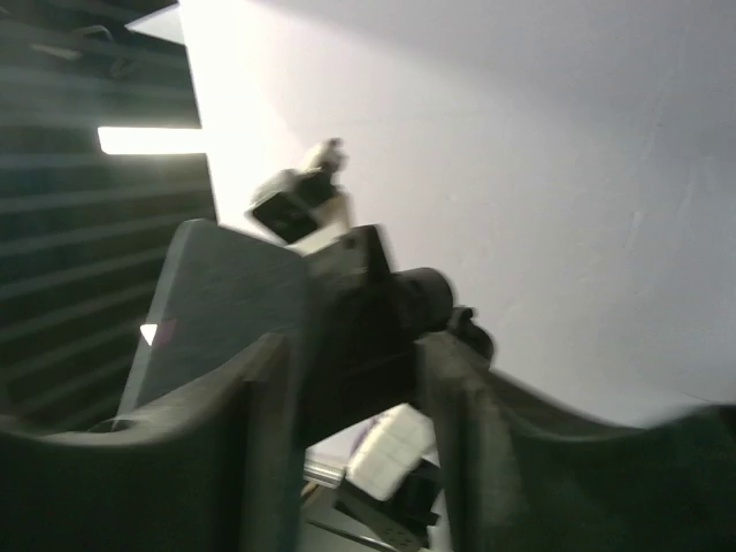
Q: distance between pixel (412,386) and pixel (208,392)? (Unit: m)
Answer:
0.169 metres
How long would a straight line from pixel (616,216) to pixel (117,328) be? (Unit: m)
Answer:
2.991 metres
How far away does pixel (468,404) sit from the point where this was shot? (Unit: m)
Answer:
0.084 metres
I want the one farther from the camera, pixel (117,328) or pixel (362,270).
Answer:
pixel (117,328)
